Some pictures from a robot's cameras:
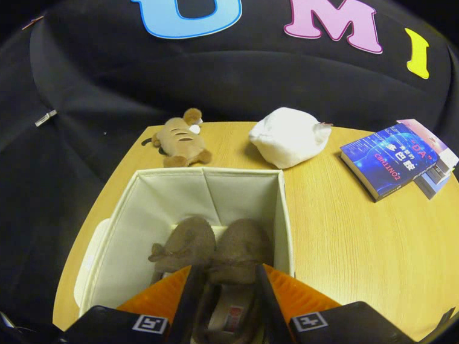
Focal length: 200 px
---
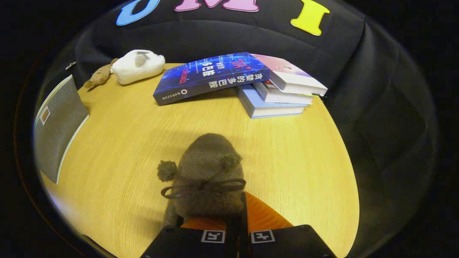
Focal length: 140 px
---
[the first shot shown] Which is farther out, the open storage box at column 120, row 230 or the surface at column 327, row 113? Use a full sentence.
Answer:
For the open storage box at column 120, row 230 versus the surface at column 327, row 113, the deeper object is the surface at column 327, row 113.
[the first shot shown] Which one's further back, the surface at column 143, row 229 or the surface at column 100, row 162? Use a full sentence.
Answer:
From the camera's viewpoint, the farther of the surface at column 143, row 229 and the surface at column 100, row 162 is the surface at column 100, row 162.
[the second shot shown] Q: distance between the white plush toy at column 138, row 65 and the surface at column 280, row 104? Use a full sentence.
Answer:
Going straight from the white plush toy at column 138, row 65 to the surface at column 280, row 104 covers 43.3 cm.
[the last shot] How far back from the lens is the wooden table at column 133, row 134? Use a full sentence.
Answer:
The wooden table at column 133, row 134 sits 23.6 cm from the camera.
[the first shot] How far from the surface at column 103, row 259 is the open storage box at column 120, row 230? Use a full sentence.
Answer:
From the open storage box at column 120, row 230 to the surface at column 103, row 259 it is 5.0 cm.
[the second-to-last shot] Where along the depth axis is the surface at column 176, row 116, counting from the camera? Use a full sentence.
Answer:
The depth of the surface at column 176, row 116 is 69.4 cm.
